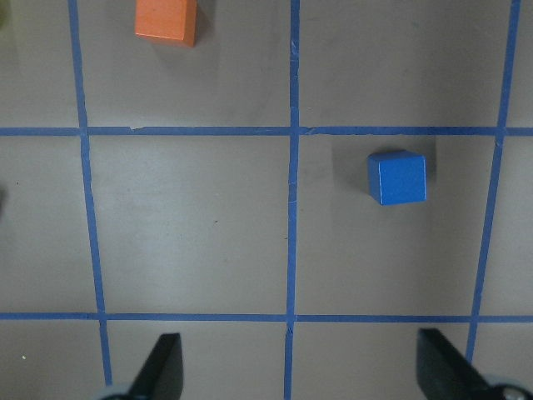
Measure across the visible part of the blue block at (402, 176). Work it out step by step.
Actual size ≈ 6.0 cm
Edge pixels: (369, 179), (425, 175)
Size in pixels = √((425 - 369)² + (179 - 175)²) = 56 px
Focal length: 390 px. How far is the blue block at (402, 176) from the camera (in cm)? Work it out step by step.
Depth = focal length × actual size / size in pixels = 390 × 6.0 / 56 = 41.8 cm
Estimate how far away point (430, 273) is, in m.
0.487
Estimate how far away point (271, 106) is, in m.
0.444
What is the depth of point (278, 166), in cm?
45.9
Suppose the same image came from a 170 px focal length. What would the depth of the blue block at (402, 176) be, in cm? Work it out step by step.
Depth = focal length × actual size / size in pixels = 170 × 6.0 / 56 = 18.2 cm
